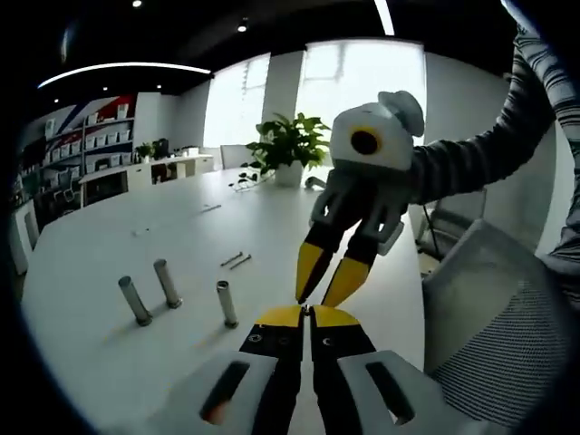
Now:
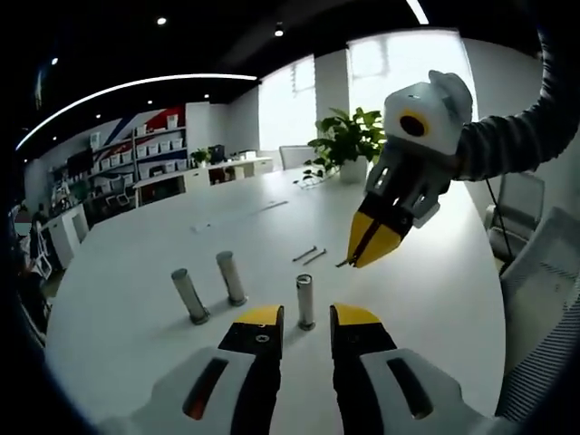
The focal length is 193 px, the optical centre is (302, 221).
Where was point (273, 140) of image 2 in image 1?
[216, 138]
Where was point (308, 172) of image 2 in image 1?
[243, 175]
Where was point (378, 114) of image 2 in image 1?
[318, 121]
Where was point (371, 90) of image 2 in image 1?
[320, 93]
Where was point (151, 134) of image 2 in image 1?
[101, 124]
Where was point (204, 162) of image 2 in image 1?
[147, 157]
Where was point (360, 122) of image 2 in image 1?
[299, 127]
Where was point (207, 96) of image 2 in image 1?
[159, 87]
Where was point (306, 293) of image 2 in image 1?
[225, 296]
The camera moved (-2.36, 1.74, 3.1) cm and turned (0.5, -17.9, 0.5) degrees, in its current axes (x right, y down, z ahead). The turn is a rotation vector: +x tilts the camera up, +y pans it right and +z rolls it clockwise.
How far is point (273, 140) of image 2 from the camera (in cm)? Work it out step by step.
Match in image 1: (216, 138)
Lens distortion: too large to triangulate
Estimated depth: about 399.1 cm
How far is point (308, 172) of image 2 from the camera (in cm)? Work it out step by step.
Match in image 1: (243, 175)
Lens distortion: small
With the camera's turn undone = (243, 175) rotated by (-0.5, 17.9, -0.5) degrees = (305, 179)
Shift in y = 179 - 172 = 7 px, too small to triangulate
Estimated depth: about 75.9 cm
